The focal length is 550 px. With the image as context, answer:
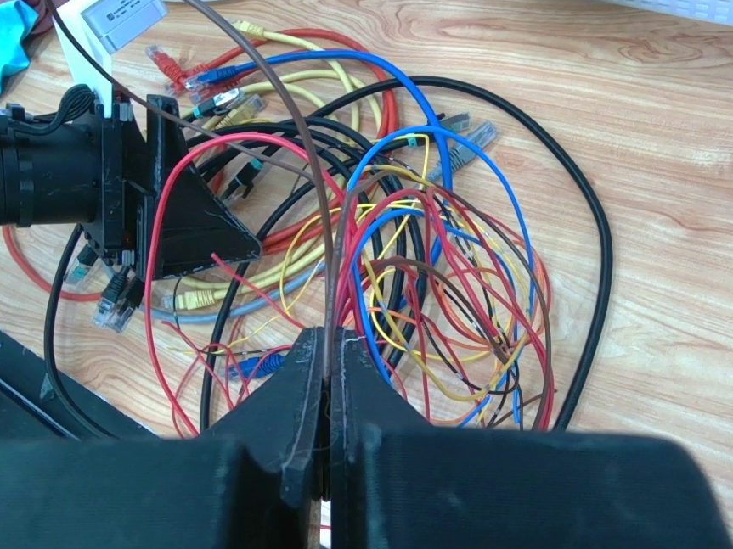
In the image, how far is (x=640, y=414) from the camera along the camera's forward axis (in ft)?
0.94

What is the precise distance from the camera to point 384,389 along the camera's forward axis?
0.322 feet

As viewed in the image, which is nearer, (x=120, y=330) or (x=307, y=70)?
(x=120, y=330)

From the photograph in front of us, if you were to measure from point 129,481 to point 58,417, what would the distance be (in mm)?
445

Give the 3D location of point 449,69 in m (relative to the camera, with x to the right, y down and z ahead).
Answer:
(0.059, -0.148, 0.401)

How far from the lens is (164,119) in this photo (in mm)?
275

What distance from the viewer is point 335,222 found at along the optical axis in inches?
14.82

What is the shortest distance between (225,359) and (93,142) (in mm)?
162

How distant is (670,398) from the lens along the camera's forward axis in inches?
11.30

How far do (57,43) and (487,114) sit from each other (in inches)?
18.93

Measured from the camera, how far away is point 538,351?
306 millimetres

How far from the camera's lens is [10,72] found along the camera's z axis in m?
0.57

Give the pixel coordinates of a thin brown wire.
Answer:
(331,270)

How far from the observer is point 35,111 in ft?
1.77

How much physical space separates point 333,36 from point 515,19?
0.459 ft

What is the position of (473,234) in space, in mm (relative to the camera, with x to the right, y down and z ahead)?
(65, -24, 343)

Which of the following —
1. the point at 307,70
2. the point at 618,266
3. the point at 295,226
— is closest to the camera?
the point at 618,266

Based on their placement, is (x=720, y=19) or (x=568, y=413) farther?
(x=720, y=19)
